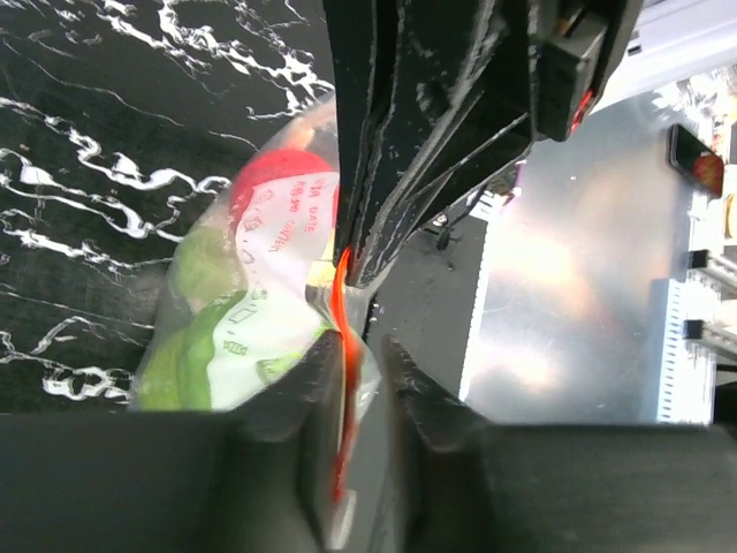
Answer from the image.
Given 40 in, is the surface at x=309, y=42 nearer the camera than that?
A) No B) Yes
B)
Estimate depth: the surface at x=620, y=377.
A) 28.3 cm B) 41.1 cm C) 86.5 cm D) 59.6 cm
D)
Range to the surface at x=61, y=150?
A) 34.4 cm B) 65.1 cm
A)
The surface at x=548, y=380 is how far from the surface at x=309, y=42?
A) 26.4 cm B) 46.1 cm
B)
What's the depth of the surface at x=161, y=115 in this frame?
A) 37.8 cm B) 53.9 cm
A)
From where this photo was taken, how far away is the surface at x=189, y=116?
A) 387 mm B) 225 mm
A)
